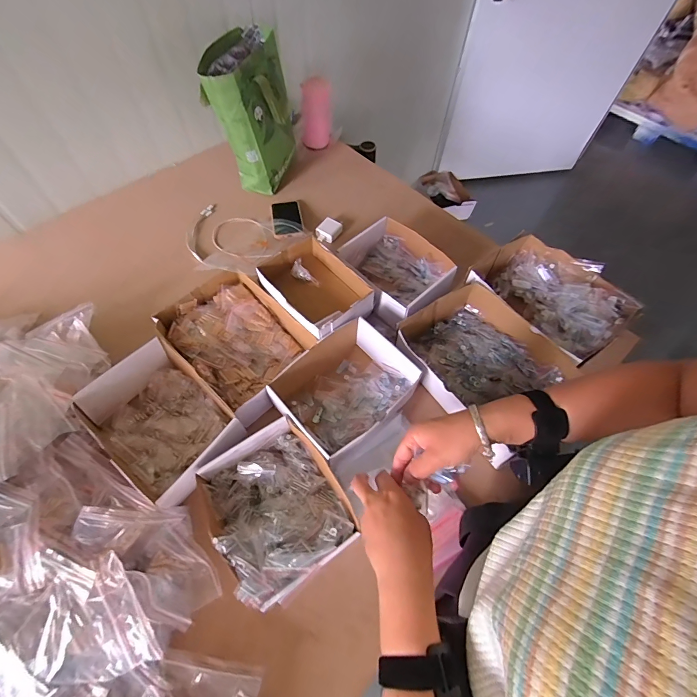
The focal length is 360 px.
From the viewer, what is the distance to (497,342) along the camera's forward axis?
28.73 inches

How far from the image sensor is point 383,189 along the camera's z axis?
984 millimetres

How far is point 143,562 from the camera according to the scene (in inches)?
21.49

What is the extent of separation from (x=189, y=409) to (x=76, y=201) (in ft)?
2.246

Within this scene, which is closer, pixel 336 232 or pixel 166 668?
pixel 166 668

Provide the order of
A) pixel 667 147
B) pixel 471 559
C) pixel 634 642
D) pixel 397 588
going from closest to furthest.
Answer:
pixel 634 642 → pixel 397 588 → pixel 471 559 → pixel 667 147

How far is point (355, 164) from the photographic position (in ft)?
3.382

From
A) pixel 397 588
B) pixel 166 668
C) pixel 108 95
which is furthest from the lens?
pixel 108 95

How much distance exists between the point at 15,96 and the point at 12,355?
21.21 inches

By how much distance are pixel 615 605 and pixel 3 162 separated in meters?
1.210

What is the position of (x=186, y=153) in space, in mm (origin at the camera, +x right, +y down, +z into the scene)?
(-458, -553, 1017)

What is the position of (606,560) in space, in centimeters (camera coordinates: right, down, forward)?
(15.6, 12.9, 21.7)

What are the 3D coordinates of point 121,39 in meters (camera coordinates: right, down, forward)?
(-0.498, -0.678, 0.786)

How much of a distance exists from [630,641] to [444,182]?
203.8 cm

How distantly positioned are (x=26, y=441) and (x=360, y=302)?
0.572 metres

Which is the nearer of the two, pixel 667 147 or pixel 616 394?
pixel 616 394

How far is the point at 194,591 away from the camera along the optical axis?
53.0 centimetres

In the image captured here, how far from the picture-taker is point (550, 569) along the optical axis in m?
0.243

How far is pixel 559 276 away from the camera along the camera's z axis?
2.642 feet

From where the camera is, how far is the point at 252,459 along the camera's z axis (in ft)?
1.983

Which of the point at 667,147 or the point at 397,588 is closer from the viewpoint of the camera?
the point at 397,588

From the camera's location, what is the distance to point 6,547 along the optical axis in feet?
1.542

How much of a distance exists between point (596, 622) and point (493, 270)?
0.776m
